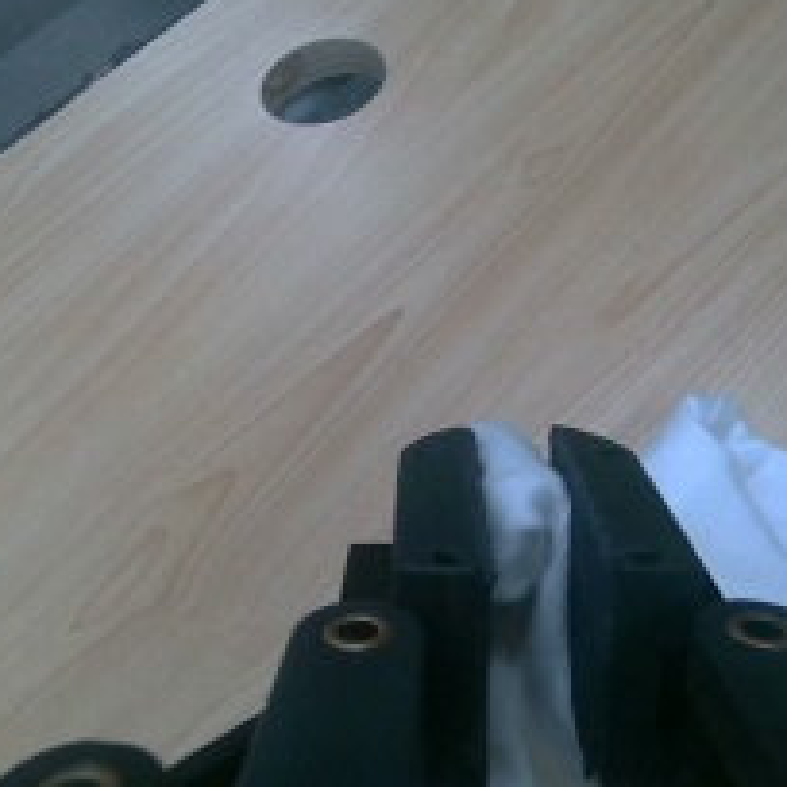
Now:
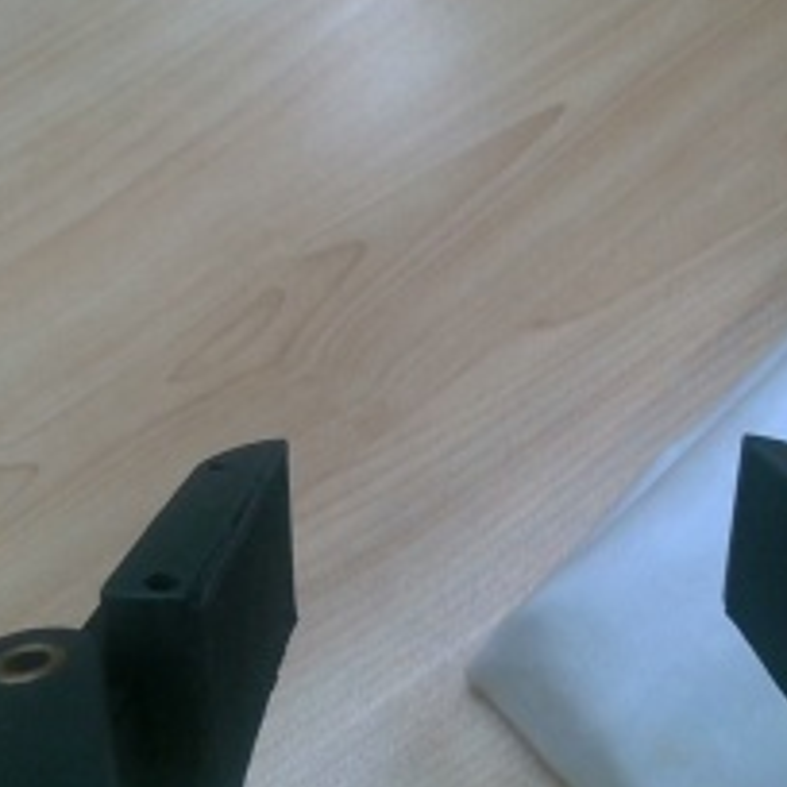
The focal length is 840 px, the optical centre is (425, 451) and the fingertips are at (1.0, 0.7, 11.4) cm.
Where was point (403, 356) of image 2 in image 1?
[275, 578]
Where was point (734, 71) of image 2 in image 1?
[552, 254]
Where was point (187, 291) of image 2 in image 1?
[80, 538]
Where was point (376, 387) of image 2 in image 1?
[253, 613]
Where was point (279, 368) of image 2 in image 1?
[167, 604]
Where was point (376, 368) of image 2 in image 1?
[252, 593]
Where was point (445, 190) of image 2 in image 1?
[303, 408]
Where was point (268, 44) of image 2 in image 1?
[138, 281]
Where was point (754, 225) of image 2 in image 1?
[578, 404]
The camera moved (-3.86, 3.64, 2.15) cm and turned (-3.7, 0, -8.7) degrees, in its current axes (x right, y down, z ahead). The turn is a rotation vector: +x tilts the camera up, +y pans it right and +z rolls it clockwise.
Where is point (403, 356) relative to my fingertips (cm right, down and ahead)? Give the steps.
In image 1: (275, 578)
Lens distortion: small
Without the rotation = (275, 578) rotated by (3.7, 0, 8.7) degrees = (263, 499)
Disparity in y = 499 - 356 = 143 px
Pixels from centre = 499 - 451 = 48 px
Depth = (focal length * move down - pixels from centre * move ahead) / disparity = (840 * 3.64 - 48 * 2.15) / 143 = (3057.6 - 103.2) / 143 = 2954.4 / 143 = 20.7 cm
Right of the camera = (x - centre x) * depth / focal length = (403 - 425) * 20.7 / 840 = -0.5 cm
Down from the camera = (y - centre y) * depth / focal length = (356 - 451) * 20.7 / 840 = -2.3 cm
Offset = (right, down, depth) - fingertips = (-0.5, -2.3, 20.7) - (1.0, 0.7, 11.4) = (-1.5, -3.0, 9.3) cm
Between the fingers? no
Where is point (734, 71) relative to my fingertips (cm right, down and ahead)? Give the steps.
In image 1: (552, 254)
Lens distortion: small
Without the rotation = (552, 254) rotated by (3.7, 0, 8.7) degrees = (587, 218)
Disparity in x = 587 - 734 = -147 px
Pixels from centre = 587 - 425 = 162 px
Depth = (focal length * move right - pixels from centre * move ahead) / disparity = (840 * (-3.86) - 162 * 2.15) / (-147) = (-3242.4 - 348.3) / (-147) = -3590.7 / (-147) = 24.4 cm
Right of the camera ≈ 9.1 cm
Down from the camera ≈ -11.2 cm
Offset = (right, down, depth) - fingertips = (9.1, -11.2, 24.4) - (1.0, 0.7, 11.4) = (8.1, -11.9, 13.0) cm
Between the fingers? no
